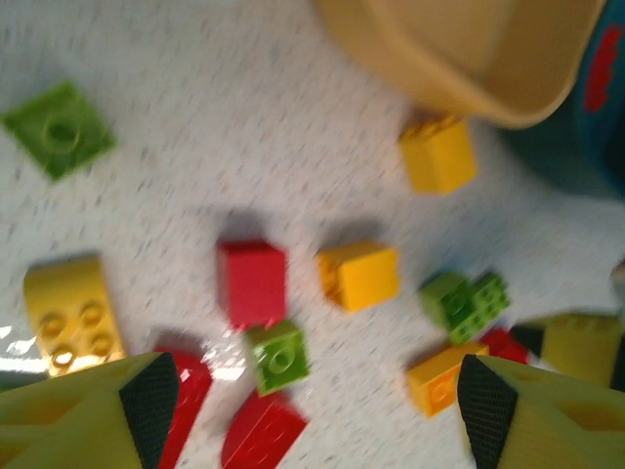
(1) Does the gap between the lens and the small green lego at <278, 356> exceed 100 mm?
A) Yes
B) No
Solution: A) Yes
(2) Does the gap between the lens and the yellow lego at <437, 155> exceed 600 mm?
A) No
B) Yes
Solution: A) No
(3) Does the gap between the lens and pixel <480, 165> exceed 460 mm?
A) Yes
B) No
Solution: B) No
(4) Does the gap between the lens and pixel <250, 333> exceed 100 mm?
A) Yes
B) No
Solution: A) Yes
